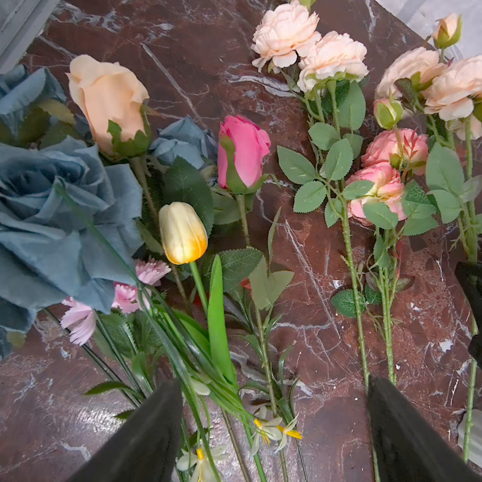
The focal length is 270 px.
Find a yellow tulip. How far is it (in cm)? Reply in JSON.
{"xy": [182, 229], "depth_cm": 19.5}
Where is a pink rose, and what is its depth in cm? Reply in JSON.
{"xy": [251, 141], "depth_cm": 21.6}
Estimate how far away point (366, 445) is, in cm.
30.7
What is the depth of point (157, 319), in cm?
16.7
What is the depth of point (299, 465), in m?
0.283
